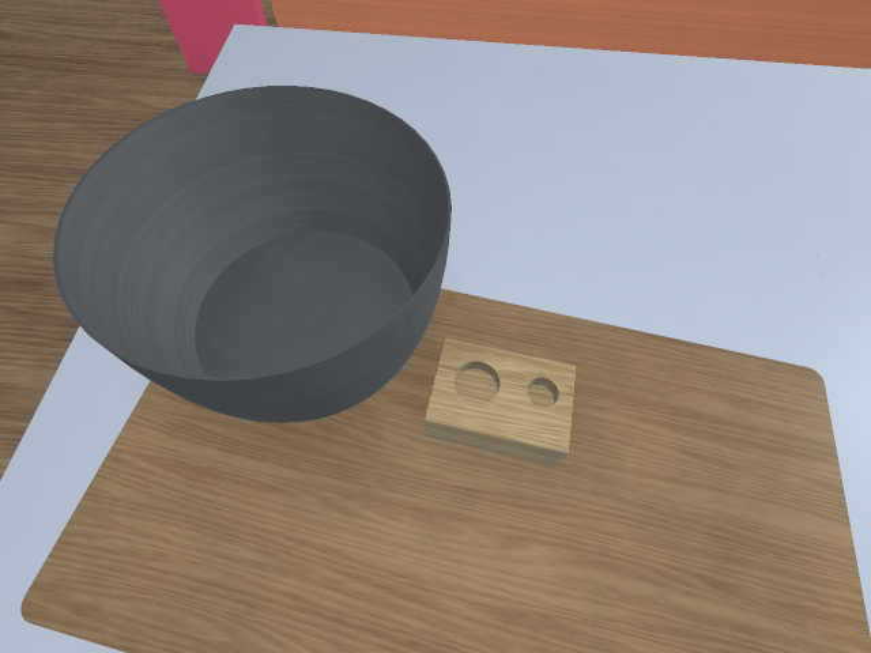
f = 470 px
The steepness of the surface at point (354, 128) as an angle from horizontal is 88 deg.
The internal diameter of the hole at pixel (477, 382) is 2.5 centimetres.
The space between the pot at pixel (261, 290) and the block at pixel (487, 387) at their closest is 1.2 centimetres.
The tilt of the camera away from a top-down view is 29 deg.
